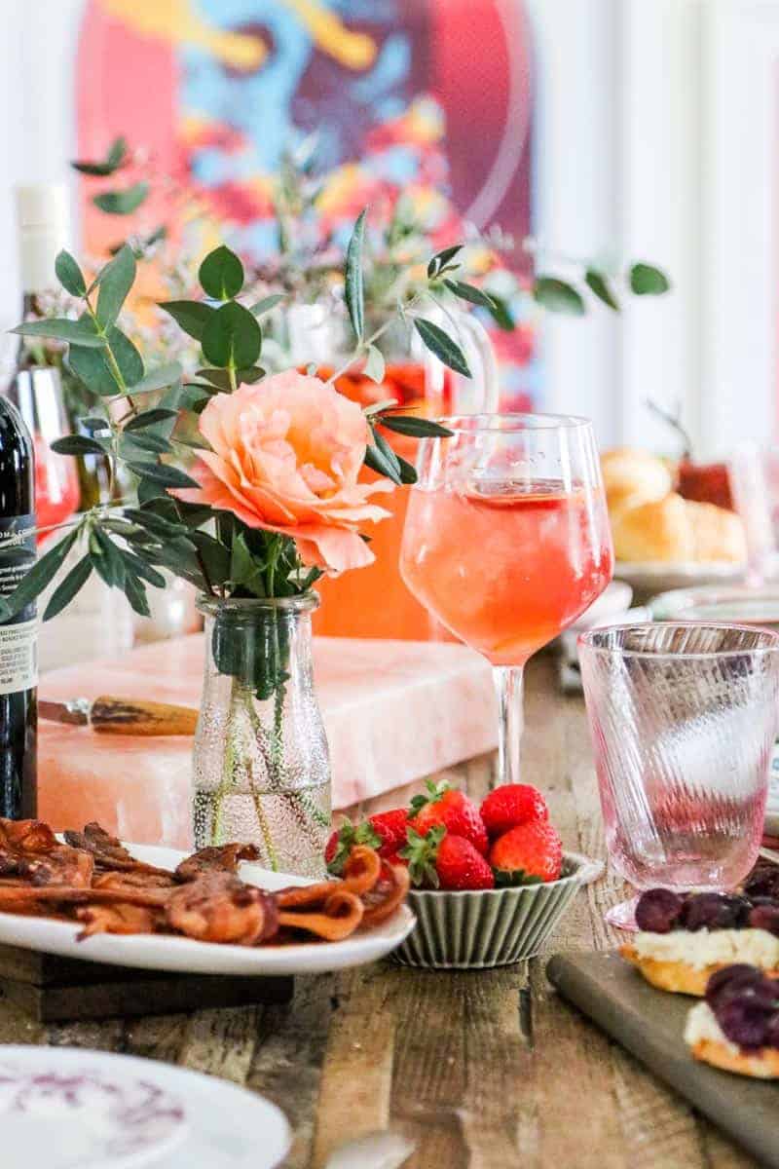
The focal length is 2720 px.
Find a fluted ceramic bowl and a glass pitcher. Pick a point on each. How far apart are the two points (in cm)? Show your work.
Fluted ceramic bowl: at (491, 920), depth ~ 123.4 cm
Glass pitcher: at (417, 393), depth ~ 182.2 cm
Offset in the image plane ~ 28.2 cm
Depth offset = 182.2 - 123.4 = 58.8 cm
Straight-line distance = sqrt(offset in the image plane**2 + depth offset**2) = sqrt(28.2**2 + 58.8**2) = 65.2 cm
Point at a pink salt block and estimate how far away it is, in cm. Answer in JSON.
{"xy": [357, 707], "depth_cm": 159.1}
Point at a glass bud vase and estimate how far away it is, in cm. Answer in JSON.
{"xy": [262, 735], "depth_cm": 129.6}
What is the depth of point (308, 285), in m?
1.994
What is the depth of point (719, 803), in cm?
126.9
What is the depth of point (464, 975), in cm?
124.7
